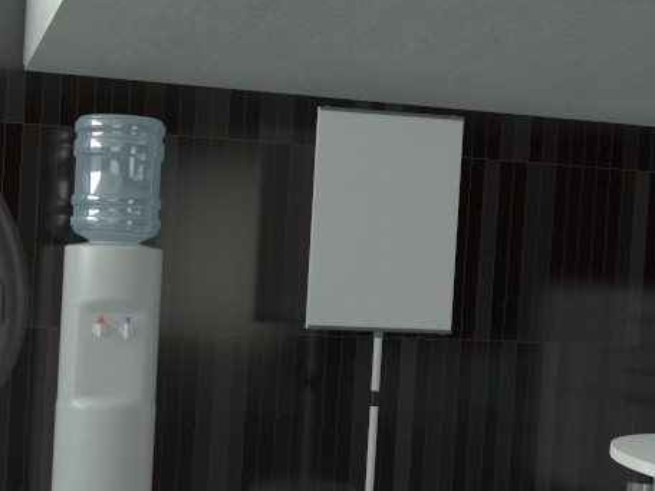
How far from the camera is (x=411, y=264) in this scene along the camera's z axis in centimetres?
565

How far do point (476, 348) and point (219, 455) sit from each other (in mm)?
1379

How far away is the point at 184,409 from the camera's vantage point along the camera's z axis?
18.6 feet

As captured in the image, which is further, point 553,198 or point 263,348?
point 553,198

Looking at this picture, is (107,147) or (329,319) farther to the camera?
(329,319)

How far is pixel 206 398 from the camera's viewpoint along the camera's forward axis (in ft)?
18.8

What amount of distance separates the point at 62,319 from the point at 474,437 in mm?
2181

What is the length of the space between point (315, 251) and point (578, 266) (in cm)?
159

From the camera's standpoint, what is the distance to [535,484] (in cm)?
637

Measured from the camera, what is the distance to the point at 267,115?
584 centimetres

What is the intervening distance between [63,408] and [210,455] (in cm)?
87

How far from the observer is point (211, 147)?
5.74 metres

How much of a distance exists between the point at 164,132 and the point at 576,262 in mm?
2290

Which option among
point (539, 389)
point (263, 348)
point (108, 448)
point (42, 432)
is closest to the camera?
point (108, 448)

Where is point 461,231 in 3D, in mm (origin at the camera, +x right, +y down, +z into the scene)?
(637, -62, 6201)

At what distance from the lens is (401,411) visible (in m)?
6.09

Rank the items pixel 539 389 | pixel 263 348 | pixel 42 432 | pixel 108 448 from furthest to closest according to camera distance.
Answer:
pixel 539 389 → pixel 263 348 → pixel 42 432 → pixel 108 448

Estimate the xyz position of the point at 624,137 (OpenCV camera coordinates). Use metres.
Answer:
(1.47, -0.54, 6.55)

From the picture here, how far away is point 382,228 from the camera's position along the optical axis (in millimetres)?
5608

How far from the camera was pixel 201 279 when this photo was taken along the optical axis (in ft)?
18.7

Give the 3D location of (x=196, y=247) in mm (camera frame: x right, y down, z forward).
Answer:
(-591, 10, 5699)

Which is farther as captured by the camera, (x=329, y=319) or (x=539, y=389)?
(x=539, y=389)

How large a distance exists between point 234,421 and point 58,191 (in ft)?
4.31
